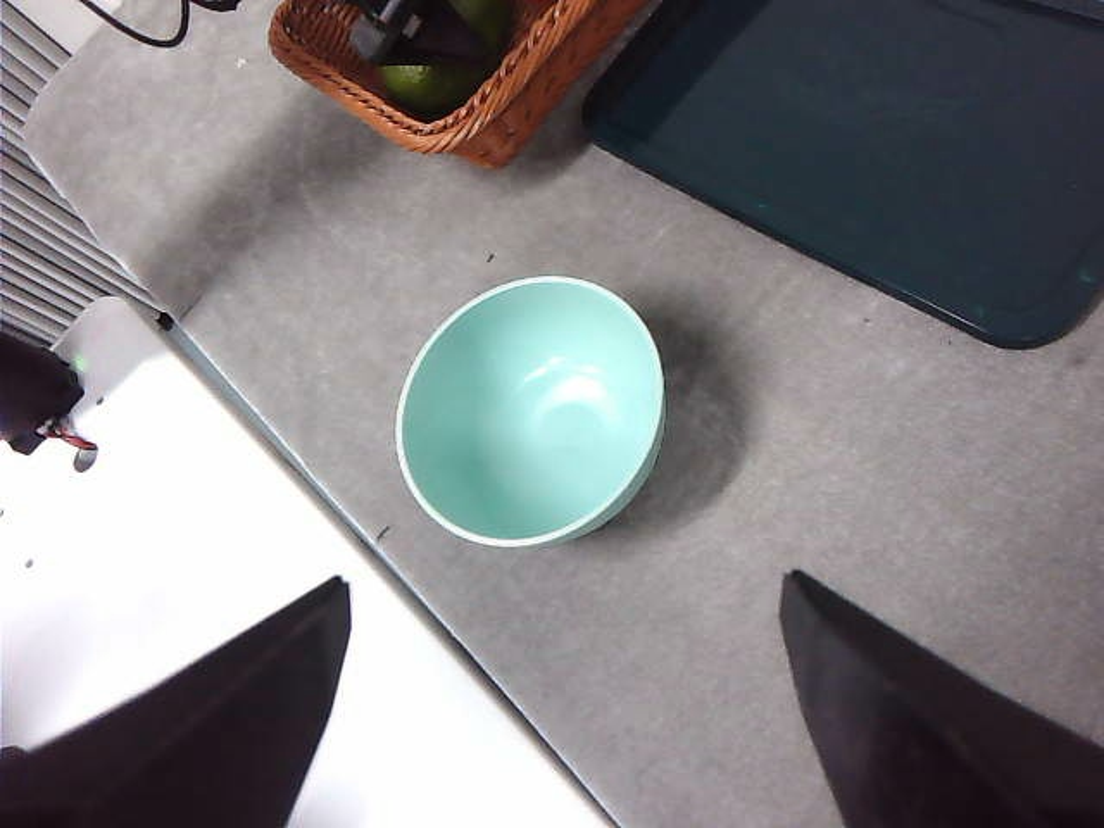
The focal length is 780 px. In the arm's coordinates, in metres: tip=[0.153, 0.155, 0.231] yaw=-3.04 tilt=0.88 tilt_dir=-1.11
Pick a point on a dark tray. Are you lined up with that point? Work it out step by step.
Dark tray: pixel (897, 140)
Spot straight below the gripper: (774, 707)
Error right in the picture ≈ 0.082 m
Error up in the picture ≈ 0.245 m
Picture right, in the arm's axes = (cos(yaw), sin(yaw)) = (cos(-3.04), sin(-3.04)) = (-0.995, -0.101)
Picture up, in the arm's axes = (-sin(yaw), cos(yaw)) = (0.101, -0.995)
Move = error right × picture right + error up × picture up = 0.082 × (-0.995, -0.101) + 0.245 × (0.101, -0.995) = (-0.057, -0.252) m
Target = tip + move = (0.153, 0.155) + (-0.057, -0.252) = (0.096, -0.097) m
Distance to move = √((-0.057)² + (-0.252)²) = 0.258 m
Lined up (within 0.02 m)? 0.258 ≥ 0.02, so no
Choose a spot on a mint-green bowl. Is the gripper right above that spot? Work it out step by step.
Mint-green bowl: pixel (532, 411)
Spot straight below the gripper: (774, 707)
Error right in the picture ≈ -0.101 m
Error up in the picture ≈ 0.136 m
Picture right, in the arm's axes = (cos(yaw), sin(yaw)) = (cos(-3.04), sin(-3.04)) = (-0.995, -0.101)
Picture up, in the arm's axes = (-sin(yaw), cos(yaw)) = (0.101, -0.995)
Move = error right × picture right + error up × picture up = -0.101 × (-0.995, -0.101) + 0.136 × (0.101, -0.995) = (0.114, -0.125) m
Target = tip + move = (0.153, 0.155) + (0.114, -0.125) = (0.267, 0.030) m
Distance to move = √(0.114² + (-0.125)²) = 0.169 m
Lined up (within 0.02 m)? 0.169 ≥ 0.02, so no
